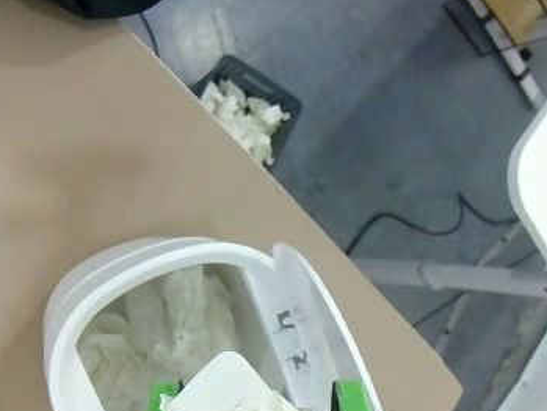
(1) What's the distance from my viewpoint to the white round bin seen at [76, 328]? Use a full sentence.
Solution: The estimated depth of the white round bin seen at [76, 328] from the camera is 22.9 cm.
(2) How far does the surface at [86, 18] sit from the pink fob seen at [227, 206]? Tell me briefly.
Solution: I don't see a pink fob.
